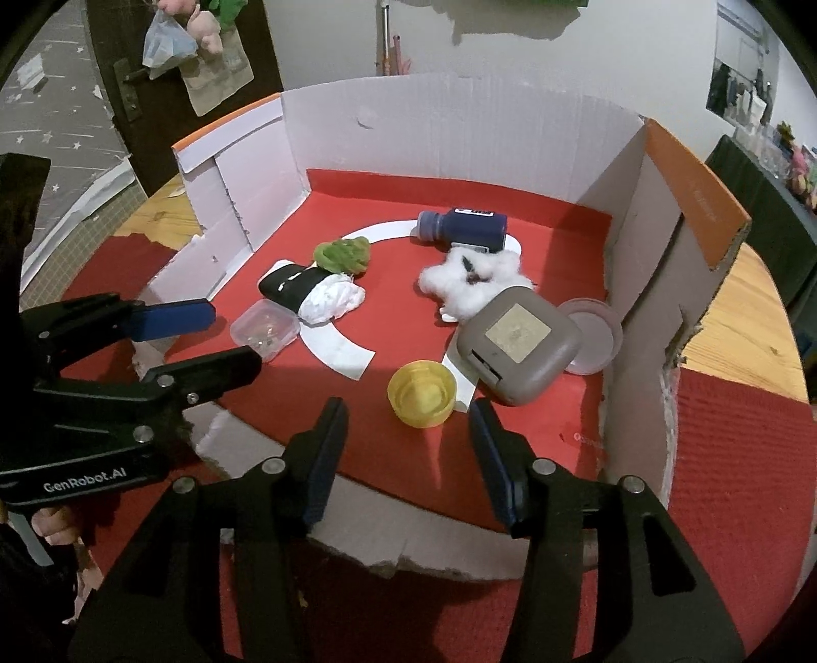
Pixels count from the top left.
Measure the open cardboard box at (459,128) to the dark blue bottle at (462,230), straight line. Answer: Approx. 77 millimeters
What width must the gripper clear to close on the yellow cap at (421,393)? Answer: Approx. 31 millimeters
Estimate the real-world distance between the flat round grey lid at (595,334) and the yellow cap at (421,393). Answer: Approx. 95 millimeters
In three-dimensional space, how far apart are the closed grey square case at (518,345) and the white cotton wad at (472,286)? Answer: Approx. 47 millimeters
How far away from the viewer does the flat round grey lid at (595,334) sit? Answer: Approx. 144 millimeters
